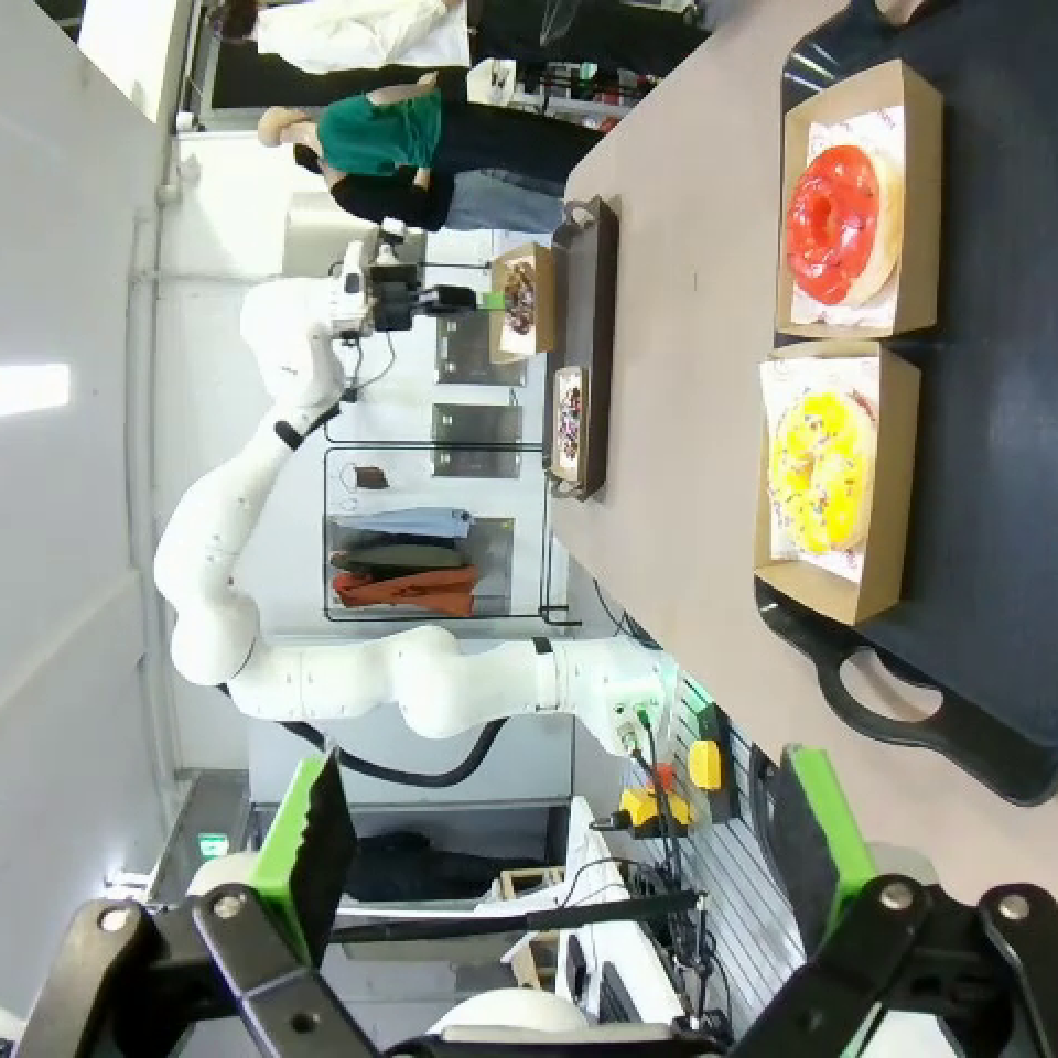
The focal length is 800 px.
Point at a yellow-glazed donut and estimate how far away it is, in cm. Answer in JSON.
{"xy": [821, 441], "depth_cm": 41.8}
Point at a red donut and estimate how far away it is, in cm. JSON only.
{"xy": [832, 219], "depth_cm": 38.7}
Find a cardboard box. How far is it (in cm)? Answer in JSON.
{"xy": [884, 87], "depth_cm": 34.0}
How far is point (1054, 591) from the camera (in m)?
0.29
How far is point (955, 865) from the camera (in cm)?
34.5
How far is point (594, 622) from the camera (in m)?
4.38
